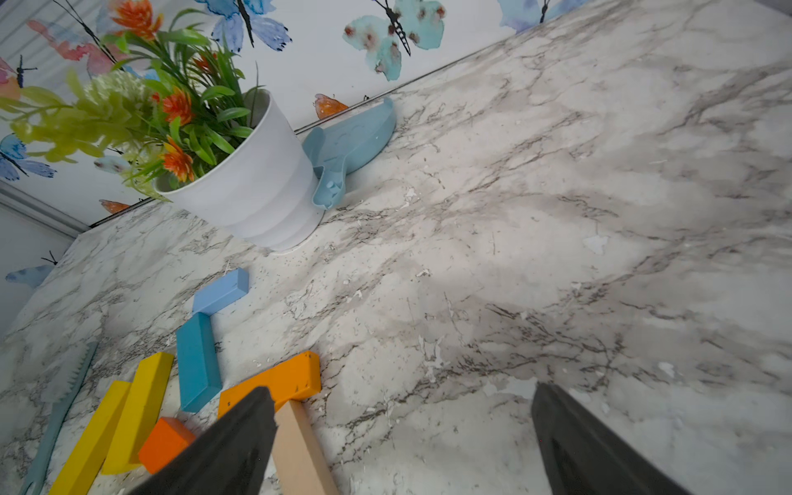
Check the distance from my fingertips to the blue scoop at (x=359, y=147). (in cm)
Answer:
28.1
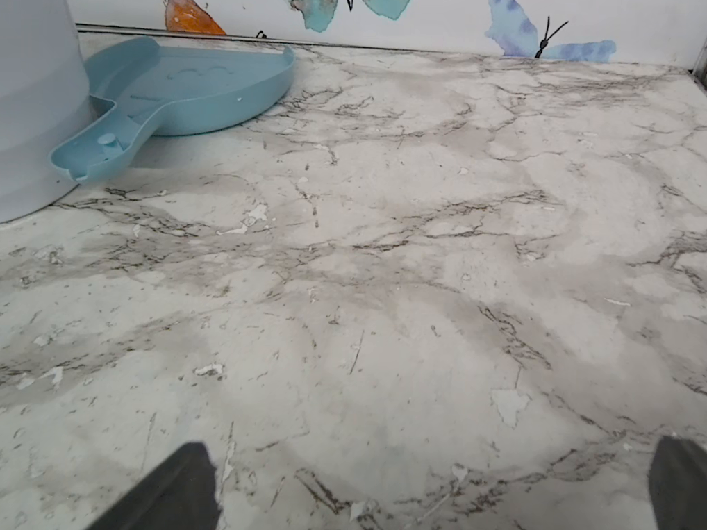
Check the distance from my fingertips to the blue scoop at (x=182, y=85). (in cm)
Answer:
34.4
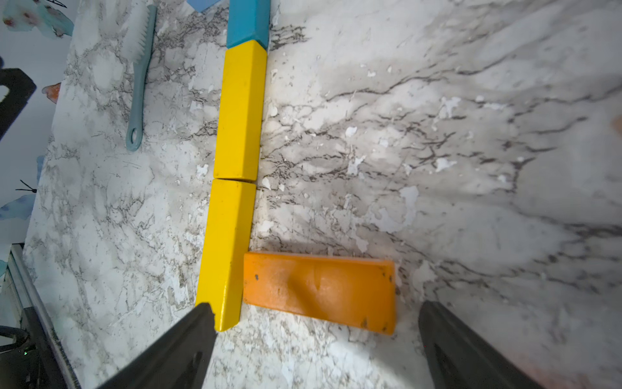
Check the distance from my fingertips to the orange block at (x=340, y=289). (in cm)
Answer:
1.8
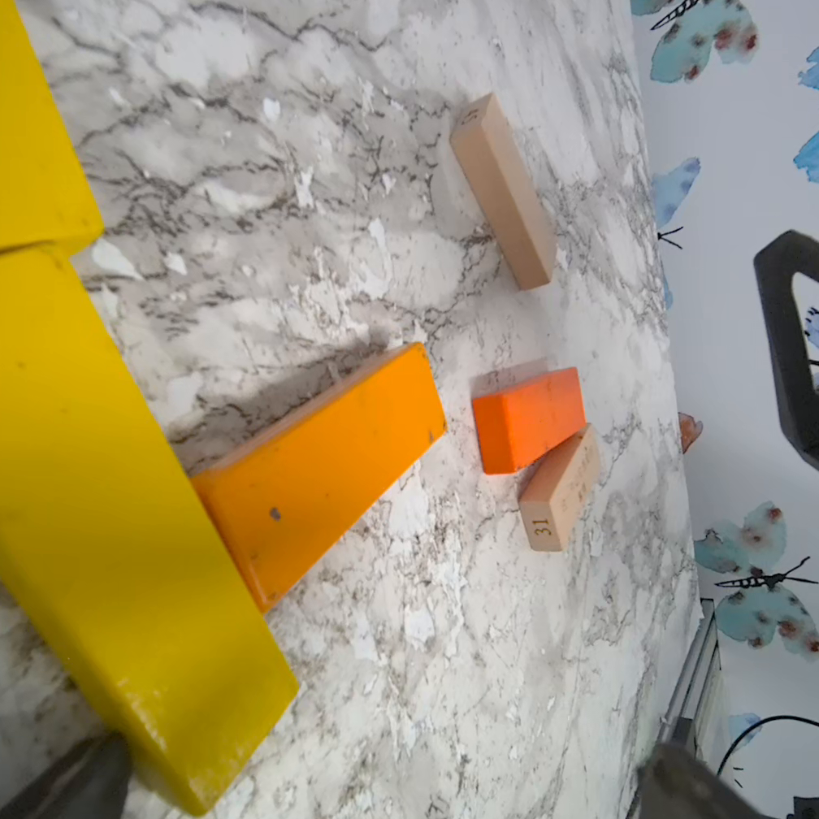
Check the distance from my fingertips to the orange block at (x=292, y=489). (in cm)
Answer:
5.4
